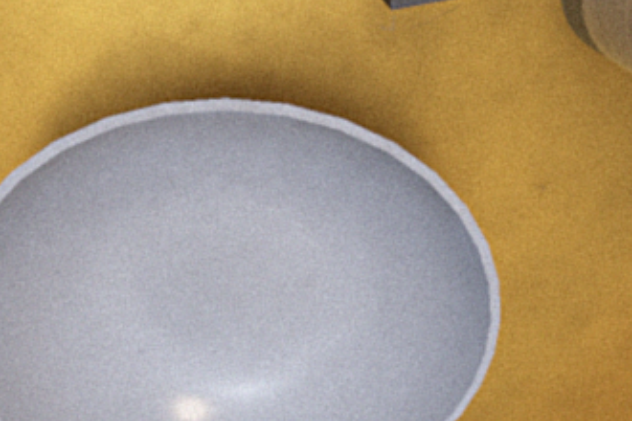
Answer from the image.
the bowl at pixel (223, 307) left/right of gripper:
Left.
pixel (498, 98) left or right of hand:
Right.
